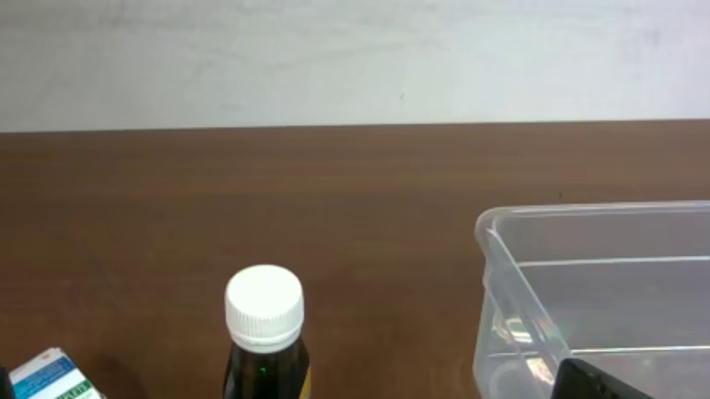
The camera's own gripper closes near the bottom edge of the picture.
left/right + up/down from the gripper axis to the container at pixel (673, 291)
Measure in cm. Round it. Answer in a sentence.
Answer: The alignment correction needed for the container at pixel (673, 291) in gripper coordinates is 22 centimetres to the right and 11 centimetres down.
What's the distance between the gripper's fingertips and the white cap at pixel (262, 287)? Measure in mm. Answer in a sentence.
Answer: The white cap at pixel (262, 287) lies roughly 121 millimetres from the fingertips.
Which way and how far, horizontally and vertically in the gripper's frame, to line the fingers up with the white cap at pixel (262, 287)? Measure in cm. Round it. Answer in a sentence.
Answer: Aligning the claw with the white cap at pixel (262, 287) in the gripper's own frame takes 1 centimetre to the left and 5 centimetres down.
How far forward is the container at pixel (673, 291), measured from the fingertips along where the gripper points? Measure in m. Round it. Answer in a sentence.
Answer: The axial distance from the jaws to the container at pixel (673, 291) is 0.18 metres.
